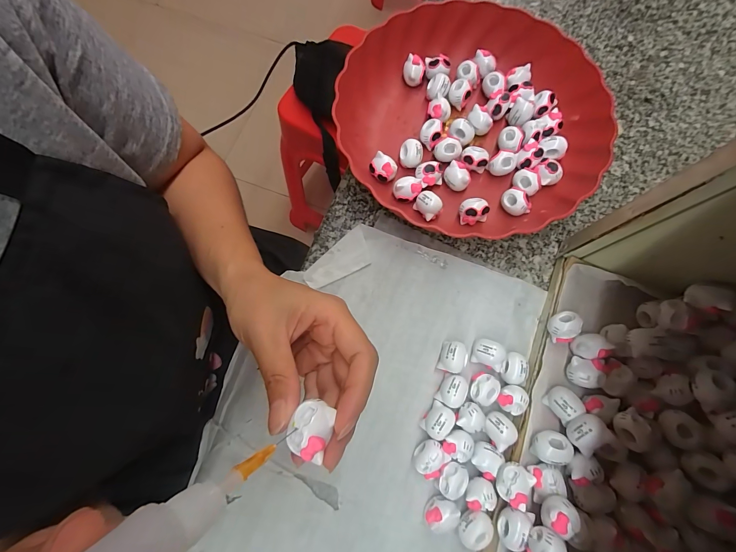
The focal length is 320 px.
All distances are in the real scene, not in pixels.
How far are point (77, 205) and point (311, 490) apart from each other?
24.4cm

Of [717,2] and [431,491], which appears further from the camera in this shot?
[717,2]

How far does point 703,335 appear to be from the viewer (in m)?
0.24

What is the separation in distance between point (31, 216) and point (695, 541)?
17.14 inches

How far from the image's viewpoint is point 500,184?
31.3 cm

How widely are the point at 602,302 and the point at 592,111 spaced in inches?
7.07

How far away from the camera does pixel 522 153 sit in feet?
1.00

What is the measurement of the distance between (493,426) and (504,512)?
0.05 metres

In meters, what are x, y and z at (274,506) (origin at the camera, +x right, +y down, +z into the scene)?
(-0.071, 0.175, 0.245)

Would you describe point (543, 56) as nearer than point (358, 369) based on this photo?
No

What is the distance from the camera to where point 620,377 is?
0.24m

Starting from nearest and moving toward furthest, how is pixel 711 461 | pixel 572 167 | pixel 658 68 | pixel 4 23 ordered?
pixel 4 23
pixel 711 461
pixel 572 167
pixel 658 68

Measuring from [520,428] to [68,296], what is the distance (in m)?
0.30

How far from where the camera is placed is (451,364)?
257mm

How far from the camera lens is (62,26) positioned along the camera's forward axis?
0.17 metres

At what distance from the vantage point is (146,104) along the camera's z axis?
0.760 ft

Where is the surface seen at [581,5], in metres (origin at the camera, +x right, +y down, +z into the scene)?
(0.255, -0.323, 0.384)

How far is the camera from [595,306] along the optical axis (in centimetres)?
27.3

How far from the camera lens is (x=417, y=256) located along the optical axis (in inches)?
11.61

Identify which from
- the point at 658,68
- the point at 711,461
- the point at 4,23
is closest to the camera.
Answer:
the point at 4,23

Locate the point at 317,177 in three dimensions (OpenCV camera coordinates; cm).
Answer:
(-18.3, -35.8, 117.4)
